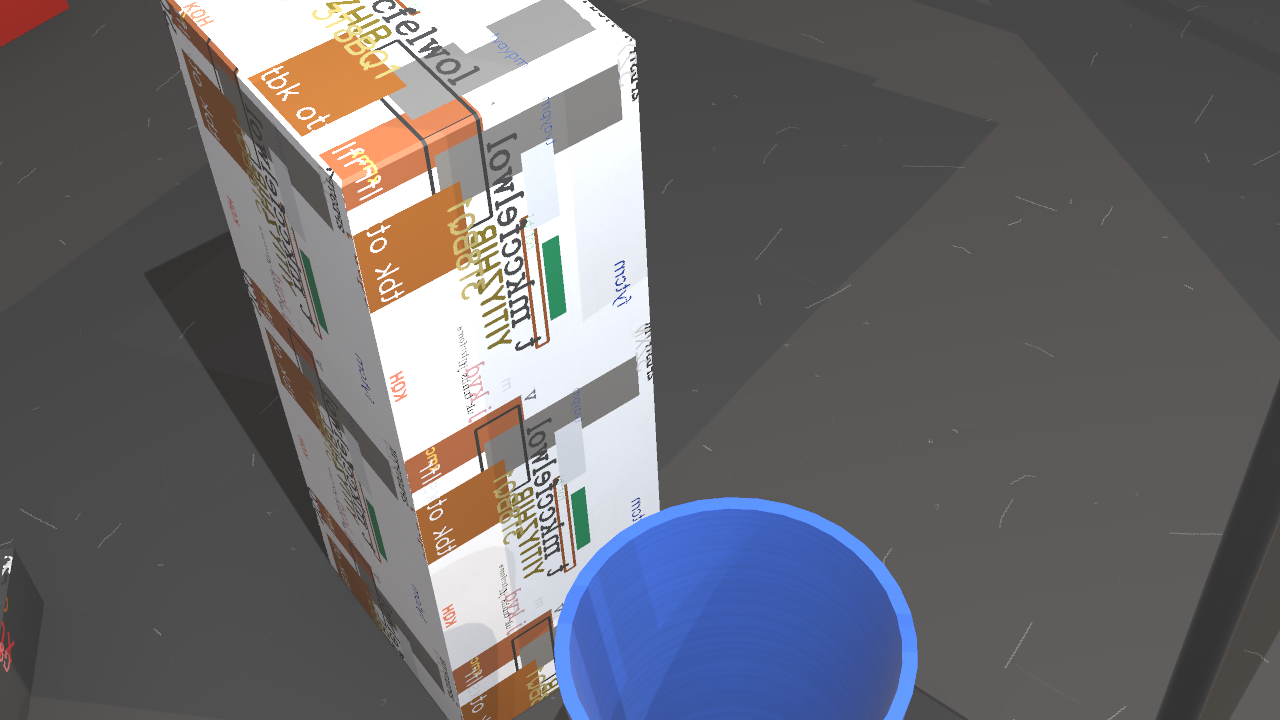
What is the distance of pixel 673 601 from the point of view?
0.390 m

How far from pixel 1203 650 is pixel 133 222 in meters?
0.396

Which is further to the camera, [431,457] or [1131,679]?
[1131,679]

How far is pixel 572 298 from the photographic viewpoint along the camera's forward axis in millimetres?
370

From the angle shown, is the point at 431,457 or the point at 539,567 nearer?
the point at 431,457

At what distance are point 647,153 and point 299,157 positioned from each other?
11.69 inches

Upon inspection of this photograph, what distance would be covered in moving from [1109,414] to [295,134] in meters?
0.296

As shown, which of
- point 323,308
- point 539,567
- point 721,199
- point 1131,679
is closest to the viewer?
point 323,308

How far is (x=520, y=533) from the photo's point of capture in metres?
0.413

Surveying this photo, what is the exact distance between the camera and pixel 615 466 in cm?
42.1

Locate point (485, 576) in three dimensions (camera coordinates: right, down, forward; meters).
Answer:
(-0.036, 0.051, 0.415)

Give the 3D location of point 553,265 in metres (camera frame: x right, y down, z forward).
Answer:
(-0.018, -0.019, 0.359)

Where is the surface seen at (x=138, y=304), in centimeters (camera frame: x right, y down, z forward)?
(-16.3, -1.8, 57.2)

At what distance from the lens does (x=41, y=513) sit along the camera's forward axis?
51.8cm

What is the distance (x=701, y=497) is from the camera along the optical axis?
1.681ft

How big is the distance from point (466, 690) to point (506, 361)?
0.112 m

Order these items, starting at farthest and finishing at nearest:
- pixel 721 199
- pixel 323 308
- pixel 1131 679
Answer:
1. pixel 721 199
2. pixel 1131 679
3. pixel 323 308

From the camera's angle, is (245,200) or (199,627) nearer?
(245,200)

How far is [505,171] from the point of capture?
333 millimetres

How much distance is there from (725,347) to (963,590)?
4.39 inches

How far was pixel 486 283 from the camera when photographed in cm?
35.0

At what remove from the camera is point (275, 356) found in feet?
1.396

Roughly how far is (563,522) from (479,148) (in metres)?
0.125
